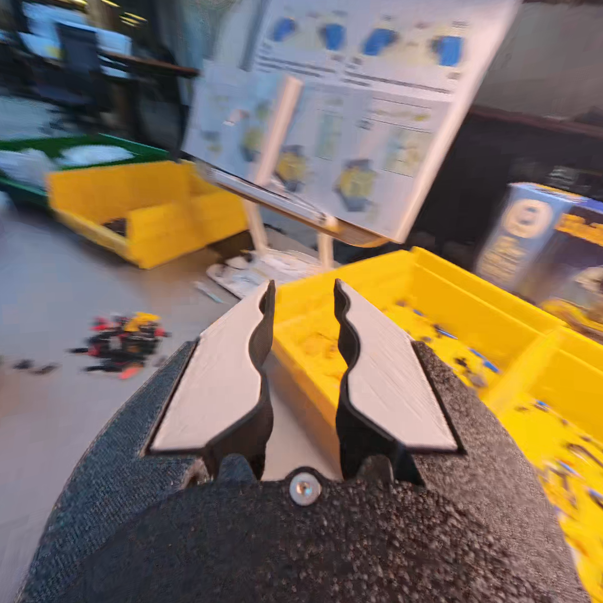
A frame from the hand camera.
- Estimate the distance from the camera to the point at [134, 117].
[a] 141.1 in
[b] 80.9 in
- [a]
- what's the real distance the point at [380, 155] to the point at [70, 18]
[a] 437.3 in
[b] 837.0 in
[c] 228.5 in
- [c]
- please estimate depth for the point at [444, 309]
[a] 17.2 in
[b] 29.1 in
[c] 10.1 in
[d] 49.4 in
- [a]
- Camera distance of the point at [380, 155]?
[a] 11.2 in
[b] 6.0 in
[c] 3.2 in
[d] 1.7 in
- [a]
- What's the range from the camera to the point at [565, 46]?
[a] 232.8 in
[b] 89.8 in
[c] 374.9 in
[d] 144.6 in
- [b]
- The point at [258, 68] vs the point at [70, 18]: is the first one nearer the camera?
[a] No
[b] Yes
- [b]
